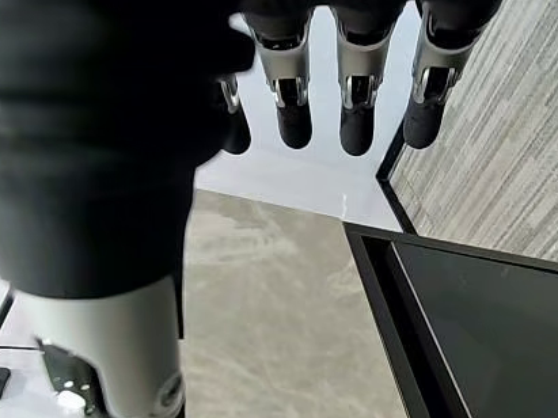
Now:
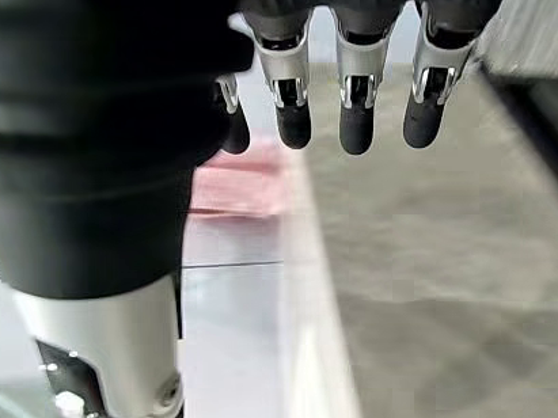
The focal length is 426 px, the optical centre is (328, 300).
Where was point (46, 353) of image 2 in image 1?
on the gripper
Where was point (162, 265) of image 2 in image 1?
on the gripper
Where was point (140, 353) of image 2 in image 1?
on the gripper
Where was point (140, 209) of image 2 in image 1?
on the gripper
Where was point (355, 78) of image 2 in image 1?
on the gripper
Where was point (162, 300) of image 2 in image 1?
on the gripper
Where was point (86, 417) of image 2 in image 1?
on the gripper
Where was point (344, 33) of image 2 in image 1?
on the gripper
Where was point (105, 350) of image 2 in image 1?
on the gripper
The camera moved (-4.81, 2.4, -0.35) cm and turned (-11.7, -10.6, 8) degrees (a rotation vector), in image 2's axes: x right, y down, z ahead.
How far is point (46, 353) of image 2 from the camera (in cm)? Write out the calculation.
Match in image 1: it moves with the camera, so can't triangulate
Depth by eye ≈ 7.6 cm
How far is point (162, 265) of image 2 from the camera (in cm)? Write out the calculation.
Match in image 1: it moves with the camera, so can't triangulate
Depth by eye ≈ 7.4 cm
